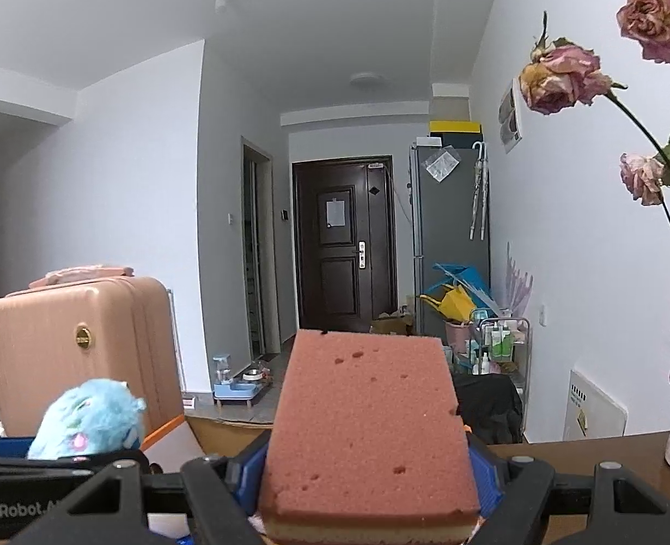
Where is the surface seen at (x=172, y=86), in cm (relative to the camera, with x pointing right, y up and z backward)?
(-122.2, 144.2, -266.3)

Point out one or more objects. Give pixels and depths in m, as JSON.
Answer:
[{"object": "bench", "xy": [639, 455], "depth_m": 0.362}, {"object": "pink sponge", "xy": [367, 424], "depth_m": 0.124}]

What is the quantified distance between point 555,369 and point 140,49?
3396mm

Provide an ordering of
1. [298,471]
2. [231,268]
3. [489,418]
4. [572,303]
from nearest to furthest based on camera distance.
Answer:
[298,471] < [489,418] < [572,303] < [231,268]

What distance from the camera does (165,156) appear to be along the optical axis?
105.90 inches

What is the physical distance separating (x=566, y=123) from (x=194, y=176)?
2291mm

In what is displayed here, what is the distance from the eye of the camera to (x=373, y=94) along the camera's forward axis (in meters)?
4.037

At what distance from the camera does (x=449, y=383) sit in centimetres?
14.4

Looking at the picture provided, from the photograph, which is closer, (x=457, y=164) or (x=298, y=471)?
(x=298, y=471)

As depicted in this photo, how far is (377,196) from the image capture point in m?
4.688

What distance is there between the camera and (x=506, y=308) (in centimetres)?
228.2

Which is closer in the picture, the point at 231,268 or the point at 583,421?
the point at 583,421

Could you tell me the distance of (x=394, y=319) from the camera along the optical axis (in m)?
4.229

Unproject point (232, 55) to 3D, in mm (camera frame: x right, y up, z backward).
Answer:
(-868, 1835, -2962)

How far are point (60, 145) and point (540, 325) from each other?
384.9cm

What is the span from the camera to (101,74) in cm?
274.2

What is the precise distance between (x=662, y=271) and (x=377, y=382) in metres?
0.911

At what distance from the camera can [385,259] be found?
15.449 ft
